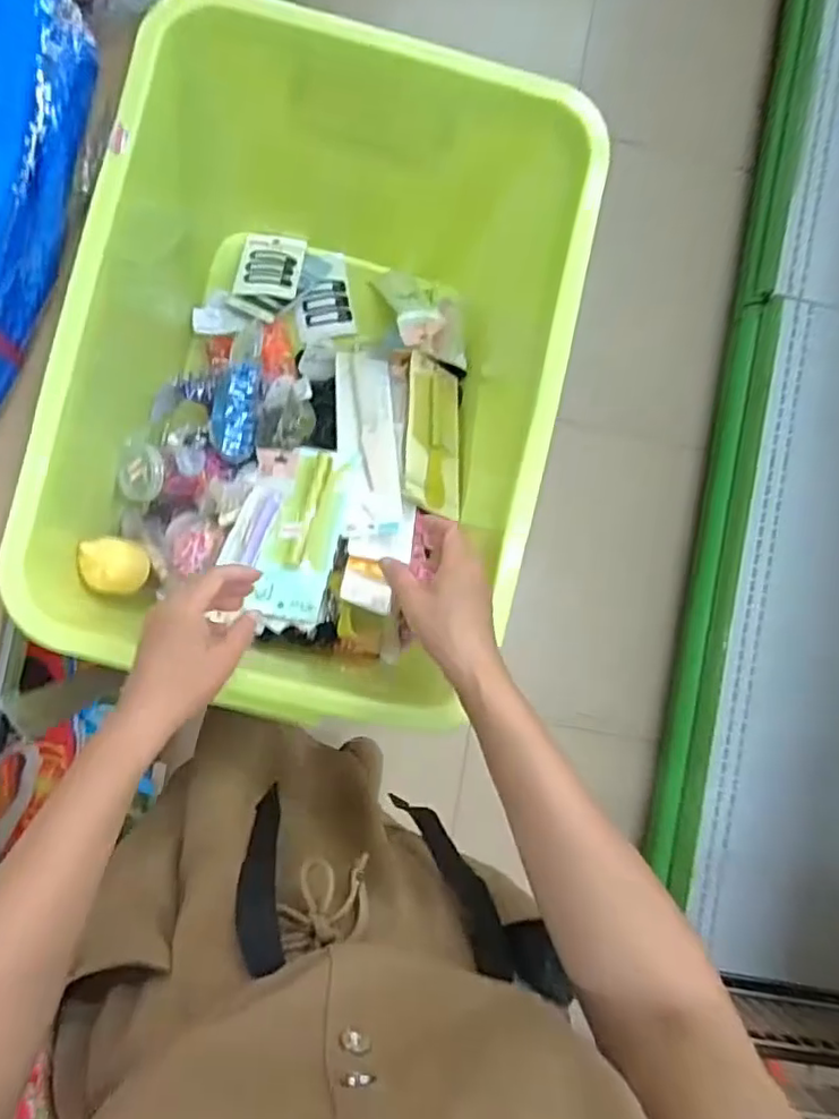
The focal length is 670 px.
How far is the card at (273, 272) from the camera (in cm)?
79.5
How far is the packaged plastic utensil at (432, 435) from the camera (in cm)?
72.4
